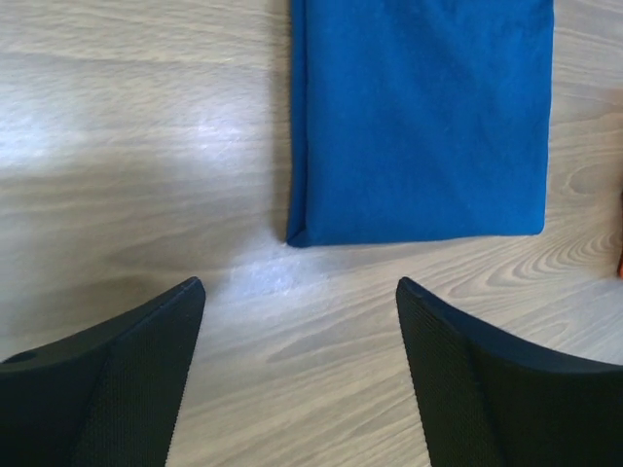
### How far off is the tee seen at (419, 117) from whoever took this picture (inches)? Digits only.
8.5

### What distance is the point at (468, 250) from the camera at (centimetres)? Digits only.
28.2

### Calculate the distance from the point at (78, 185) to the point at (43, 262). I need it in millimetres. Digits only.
32

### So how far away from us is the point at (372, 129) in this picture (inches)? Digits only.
7.7

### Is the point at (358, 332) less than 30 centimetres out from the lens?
yes

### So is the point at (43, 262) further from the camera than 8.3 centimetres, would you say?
yes

